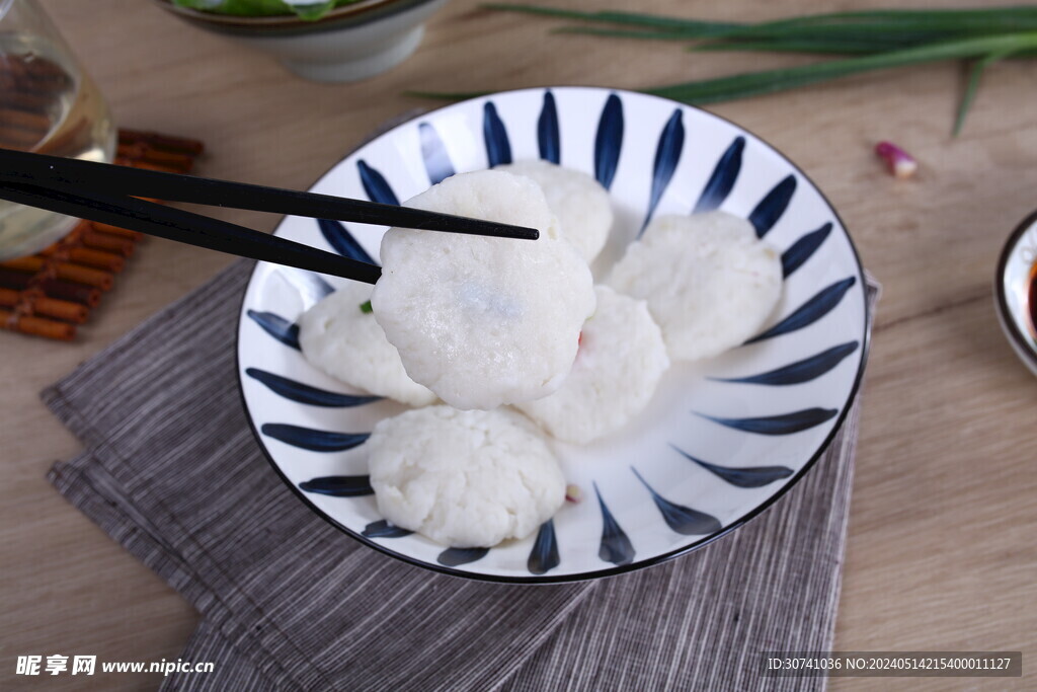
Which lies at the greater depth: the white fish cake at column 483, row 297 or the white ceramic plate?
Probably the white ceramic plate.

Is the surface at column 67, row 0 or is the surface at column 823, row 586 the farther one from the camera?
The surface at column 67, row 0, it's more distant.

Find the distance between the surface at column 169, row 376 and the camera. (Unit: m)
Close to 0.430 m.

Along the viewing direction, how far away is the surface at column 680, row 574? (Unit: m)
It's roughly 0.377 m from the lens.

